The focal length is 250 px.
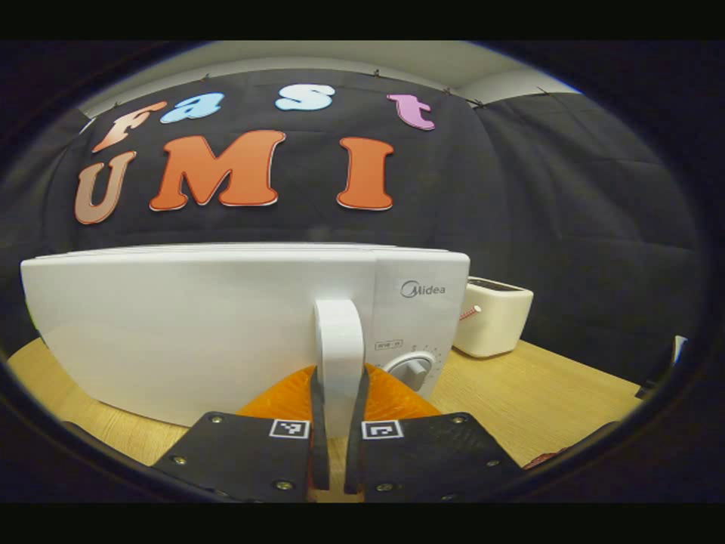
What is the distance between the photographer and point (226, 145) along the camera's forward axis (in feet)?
1.694

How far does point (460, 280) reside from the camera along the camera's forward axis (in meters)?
0.166

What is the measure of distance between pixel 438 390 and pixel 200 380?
0.293 metres

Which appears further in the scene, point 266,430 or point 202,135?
point 202,135

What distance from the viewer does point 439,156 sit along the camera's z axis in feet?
2.462

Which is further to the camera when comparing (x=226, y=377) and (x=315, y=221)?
(x=315, y=221)

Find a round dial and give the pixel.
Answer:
(412, 369)

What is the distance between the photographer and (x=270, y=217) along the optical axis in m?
0.588

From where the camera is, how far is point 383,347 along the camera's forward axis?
0.158 metres

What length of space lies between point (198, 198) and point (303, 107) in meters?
0.461

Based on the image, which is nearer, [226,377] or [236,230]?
[226,377]

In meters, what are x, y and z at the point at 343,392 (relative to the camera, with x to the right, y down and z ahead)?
(-0.009, 0.081, 0.126)

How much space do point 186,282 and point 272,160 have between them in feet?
1.955

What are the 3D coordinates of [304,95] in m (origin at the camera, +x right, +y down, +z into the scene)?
(-0.164, -0.665, 0.576)

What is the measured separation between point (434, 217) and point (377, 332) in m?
0.693

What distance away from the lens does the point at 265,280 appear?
0.129m

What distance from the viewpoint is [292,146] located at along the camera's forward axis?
1.915 feet

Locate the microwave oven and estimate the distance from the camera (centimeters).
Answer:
(242, 326), 13.1 centimeters

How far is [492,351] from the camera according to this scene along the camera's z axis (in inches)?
14.10

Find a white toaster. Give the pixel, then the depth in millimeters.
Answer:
(493, 316), 340 millimeters

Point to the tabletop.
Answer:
[529, 384]
